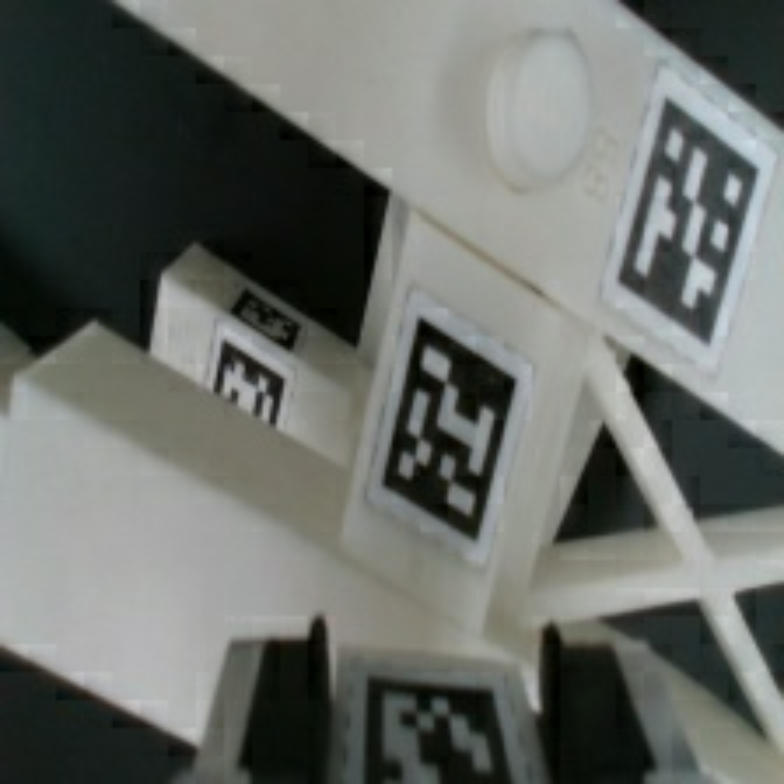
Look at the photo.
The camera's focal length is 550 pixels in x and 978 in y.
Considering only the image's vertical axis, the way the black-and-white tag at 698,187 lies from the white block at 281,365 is up.
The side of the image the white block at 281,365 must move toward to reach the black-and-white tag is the right.
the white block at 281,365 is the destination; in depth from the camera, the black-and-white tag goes farther
